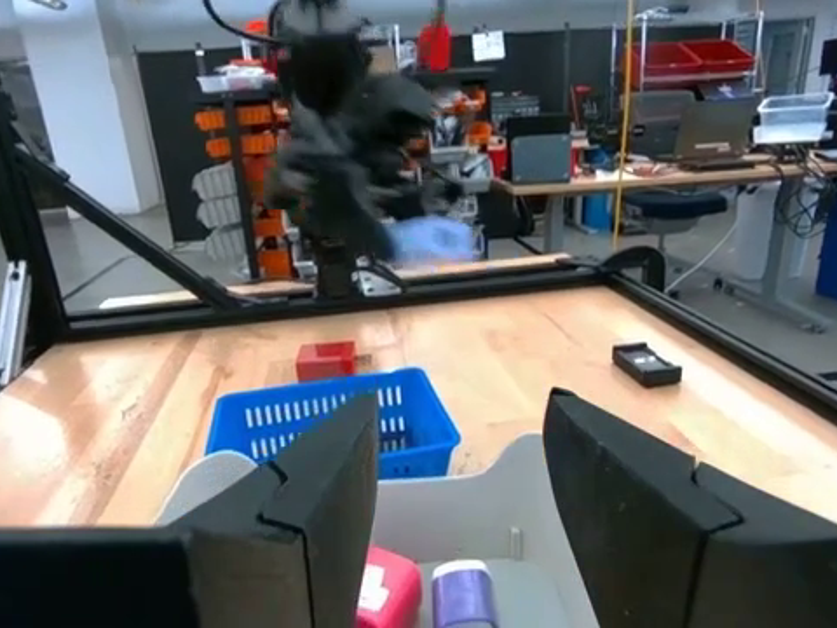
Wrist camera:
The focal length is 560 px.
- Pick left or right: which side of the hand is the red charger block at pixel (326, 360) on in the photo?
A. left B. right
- A
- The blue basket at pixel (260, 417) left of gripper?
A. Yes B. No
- A
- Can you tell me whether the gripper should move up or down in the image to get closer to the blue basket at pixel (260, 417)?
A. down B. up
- A
